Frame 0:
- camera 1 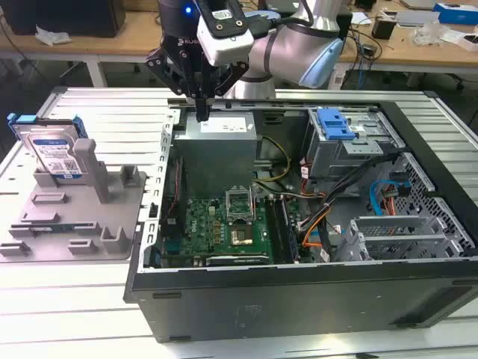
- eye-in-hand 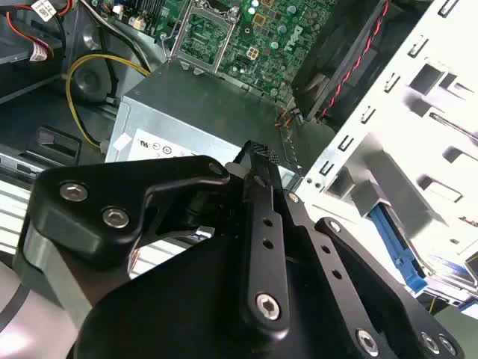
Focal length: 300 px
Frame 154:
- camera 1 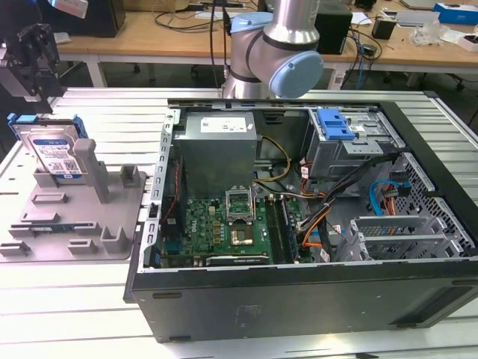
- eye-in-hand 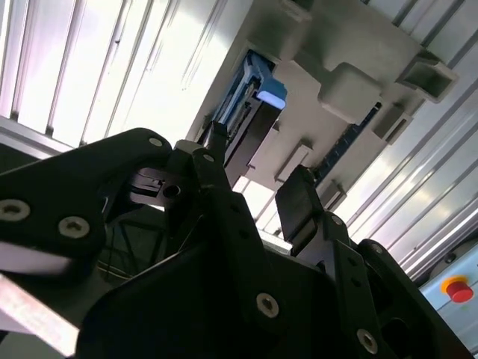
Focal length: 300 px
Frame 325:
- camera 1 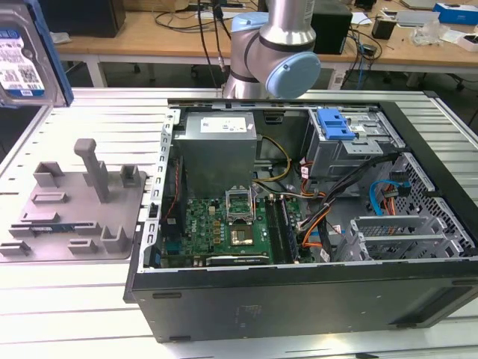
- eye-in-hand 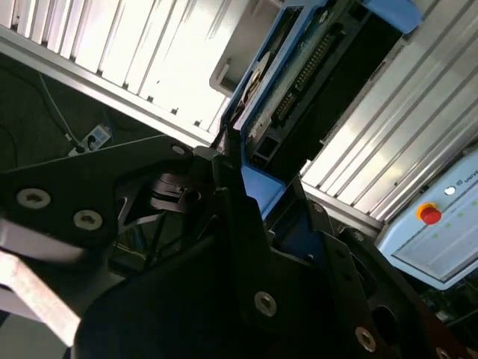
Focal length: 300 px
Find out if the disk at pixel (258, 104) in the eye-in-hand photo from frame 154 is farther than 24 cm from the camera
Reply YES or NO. NO.
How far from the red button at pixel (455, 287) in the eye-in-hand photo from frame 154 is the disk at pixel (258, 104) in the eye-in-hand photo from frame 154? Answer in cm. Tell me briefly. About 41.7 cm.
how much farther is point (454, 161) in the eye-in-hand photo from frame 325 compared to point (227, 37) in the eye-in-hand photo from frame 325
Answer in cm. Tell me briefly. That's about 7.4 cm.
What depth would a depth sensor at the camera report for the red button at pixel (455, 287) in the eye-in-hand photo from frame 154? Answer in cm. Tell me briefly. That's 40.4 cm.
